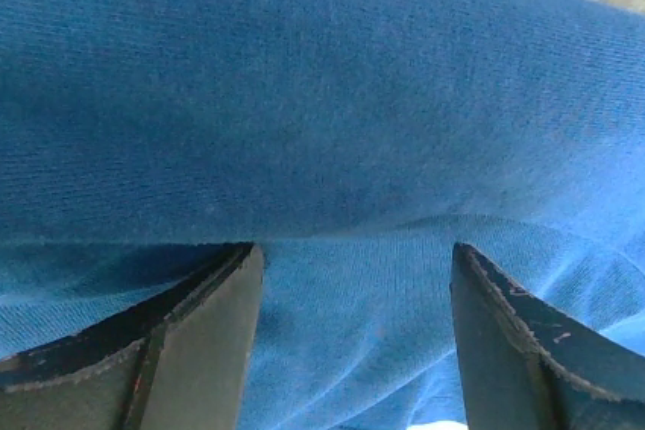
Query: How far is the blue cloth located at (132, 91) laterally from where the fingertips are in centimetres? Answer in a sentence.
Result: The lateral move that lines the hand up with the blue cloth located at (132, 91) is 2.7 centimetres to the left.
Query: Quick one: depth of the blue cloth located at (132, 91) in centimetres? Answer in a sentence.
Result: The scene depth at the blue cloth located at (132, 91) is 8.0 centimetres.
